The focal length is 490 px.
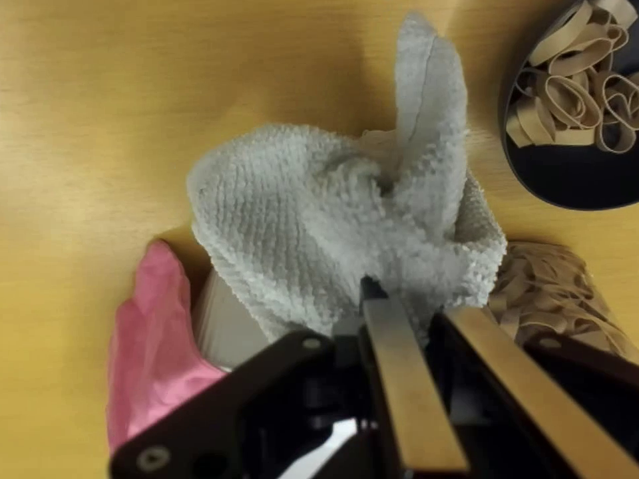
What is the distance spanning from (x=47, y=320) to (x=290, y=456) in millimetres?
512

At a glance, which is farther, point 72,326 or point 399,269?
point 72,326

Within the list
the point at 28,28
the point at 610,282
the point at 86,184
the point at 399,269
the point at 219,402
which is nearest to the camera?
the point at 219,402

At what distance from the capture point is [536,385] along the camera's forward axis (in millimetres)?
98

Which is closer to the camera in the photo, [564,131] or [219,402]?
[219,402]

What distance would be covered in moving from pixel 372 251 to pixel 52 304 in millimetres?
475

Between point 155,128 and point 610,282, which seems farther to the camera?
point 610,282

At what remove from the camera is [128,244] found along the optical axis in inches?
18.55

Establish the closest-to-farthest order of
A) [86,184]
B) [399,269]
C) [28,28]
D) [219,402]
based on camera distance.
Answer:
[219,402], [399,269], [28,28], [86,184]

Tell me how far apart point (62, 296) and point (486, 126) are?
0.449m

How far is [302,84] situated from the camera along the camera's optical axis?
384 mm

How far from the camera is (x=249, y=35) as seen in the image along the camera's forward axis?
0.361 metres

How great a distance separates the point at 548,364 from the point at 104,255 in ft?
1.473

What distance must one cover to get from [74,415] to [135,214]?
0.346m

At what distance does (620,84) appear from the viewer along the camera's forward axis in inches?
14.76

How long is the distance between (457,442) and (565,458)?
1.6cm

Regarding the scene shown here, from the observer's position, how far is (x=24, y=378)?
0.586 m

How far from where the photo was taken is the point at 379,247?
153 mm

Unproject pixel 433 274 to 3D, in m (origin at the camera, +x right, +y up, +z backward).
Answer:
(0.035, -0.011, -0.149)

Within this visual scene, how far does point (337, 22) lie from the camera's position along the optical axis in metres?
0.357

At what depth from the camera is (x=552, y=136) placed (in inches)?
14.64

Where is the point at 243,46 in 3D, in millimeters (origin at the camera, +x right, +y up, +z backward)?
(-57, 144, -366)

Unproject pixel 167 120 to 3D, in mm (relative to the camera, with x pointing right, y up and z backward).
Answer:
(-125, 97, -398)
